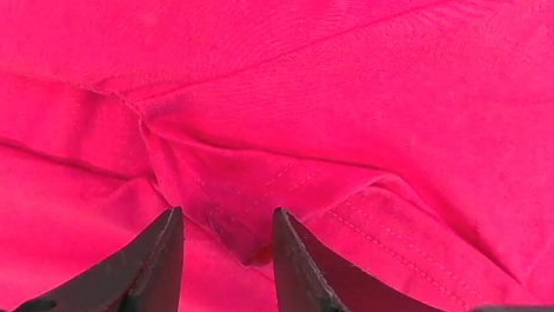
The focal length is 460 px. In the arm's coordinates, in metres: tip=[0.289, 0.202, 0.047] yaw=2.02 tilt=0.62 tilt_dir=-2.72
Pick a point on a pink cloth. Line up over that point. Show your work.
Pink cloth: at (84, 54)
Spot straight below the gripper: (225, 196)
Offset right in the picture ≈ -0.049 m
Offset up in the picture ≈ 0.051 m
Picture right, in the arm's axes = (cos(yaw), sin(yaw)) = (cos(2.02), sin(2.02)) = (-0.434, 0.901)
Picture up, in the arm's axes = (-sin(yaw), cos(yaw)) = (-0.901, -0.434)
Move = offset right × picture right + offset up × picture up = -0.049 × (-0.434, 0.901) + 0.051 × (-0.901, -0.434) = (-0.025, -0.066) m
New position = tip + move = (0.289, 0.202) + (-0.025, -0.066) = (0.264, 0.136) m
Distance to move = √((-0.025)² + (-0.066)²) = 0.071 m
Lined up already (within 0.02 m)? 0.071 ≥ 0.02, so no
